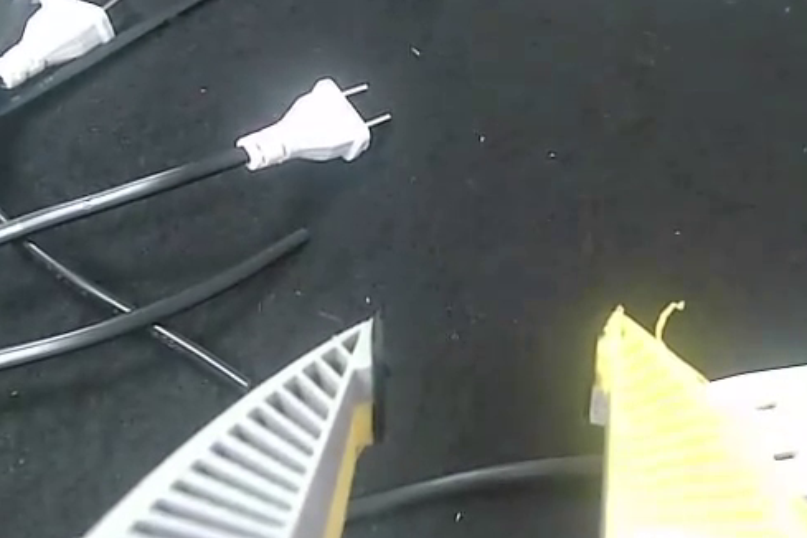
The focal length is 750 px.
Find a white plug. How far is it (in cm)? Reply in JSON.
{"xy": [66, 27], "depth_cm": 24.9}
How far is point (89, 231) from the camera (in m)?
0.22
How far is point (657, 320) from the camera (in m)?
0.21
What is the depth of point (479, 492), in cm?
18.3
